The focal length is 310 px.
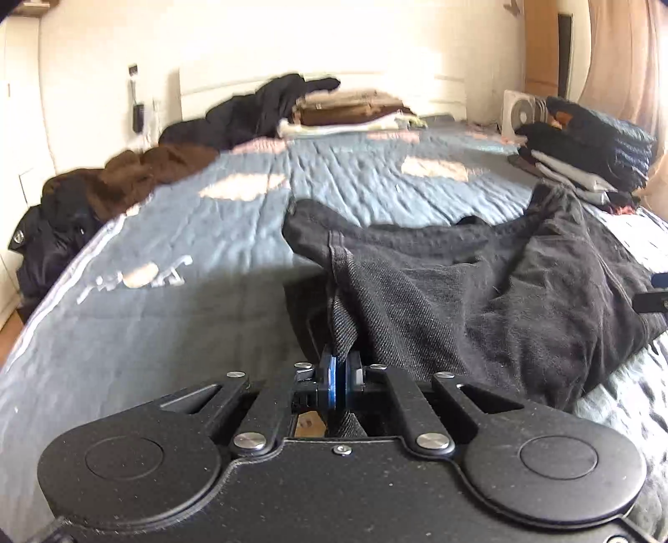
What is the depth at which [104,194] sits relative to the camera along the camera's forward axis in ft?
2.536

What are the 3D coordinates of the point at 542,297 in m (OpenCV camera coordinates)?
(0.175, 0.020, 0.230)

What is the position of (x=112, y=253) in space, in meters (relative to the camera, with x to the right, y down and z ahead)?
(-0.429, -0.039, 0.467)

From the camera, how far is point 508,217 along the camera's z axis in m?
0.542

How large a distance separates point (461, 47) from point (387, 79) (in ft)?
1.923

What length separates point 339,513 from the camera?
0.042 m

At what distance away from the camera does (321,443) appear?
6.1 centimetres

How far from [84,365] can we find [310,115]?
123.5 centimetres

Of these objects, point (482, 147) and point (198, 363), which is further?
point (482, 147)

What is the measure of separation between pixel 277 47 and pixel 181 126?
0.703 m

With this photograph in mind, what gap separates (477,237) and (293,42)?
5.408 ft

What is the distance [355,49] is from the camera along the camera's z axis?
1401 mm

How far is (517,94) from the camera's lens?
142.4 centimetres

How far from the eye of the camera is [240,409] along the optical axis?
0.078 meters

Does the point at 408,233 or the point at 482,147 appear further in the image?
the point at 482,147

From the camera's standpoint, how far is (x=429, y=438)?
60 millimetres

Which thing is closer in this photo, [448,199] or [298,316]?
[298,316]

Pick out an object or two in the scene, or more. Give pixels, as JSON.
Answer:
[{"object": "jeans", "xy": [480, 301]}]
